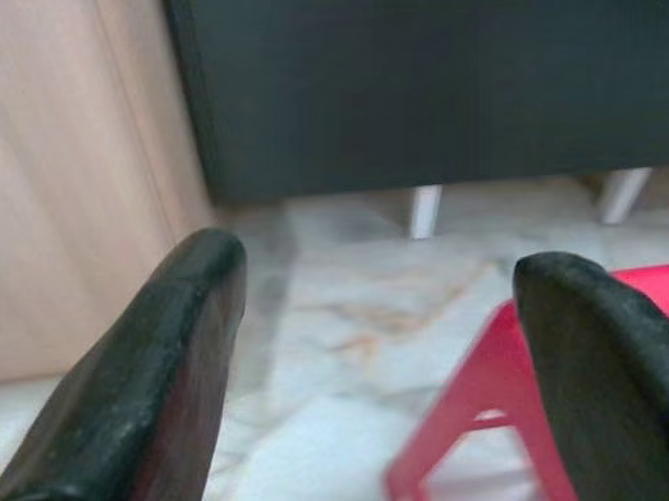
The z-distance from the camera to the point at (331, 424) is 75.1 centimeters.
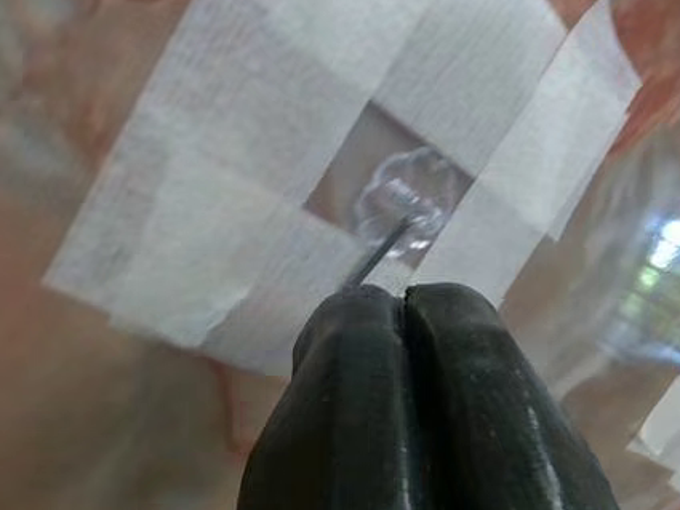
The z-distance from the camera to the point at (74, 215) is 9.0 centimeters.
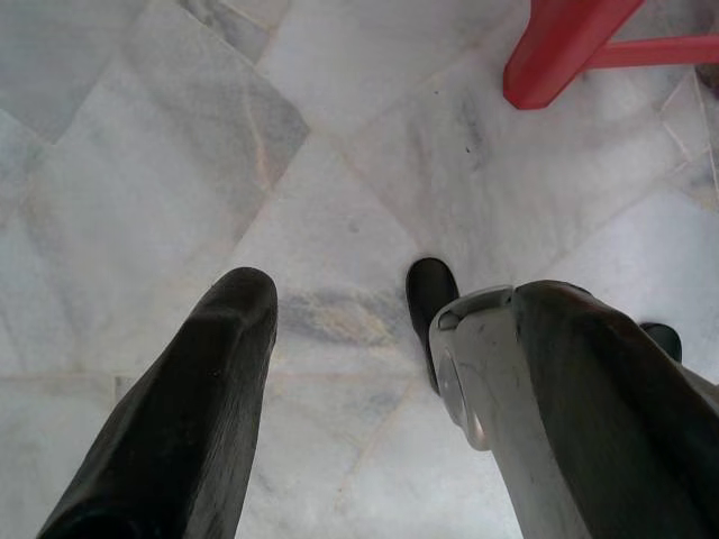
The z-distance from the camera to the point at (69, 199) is 68.7 centimeters.
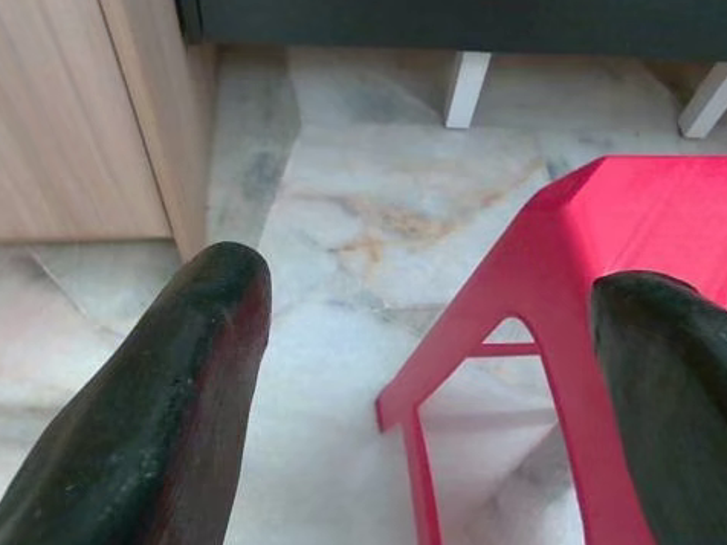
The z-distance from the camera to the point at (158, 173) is 59.6 centimeters.
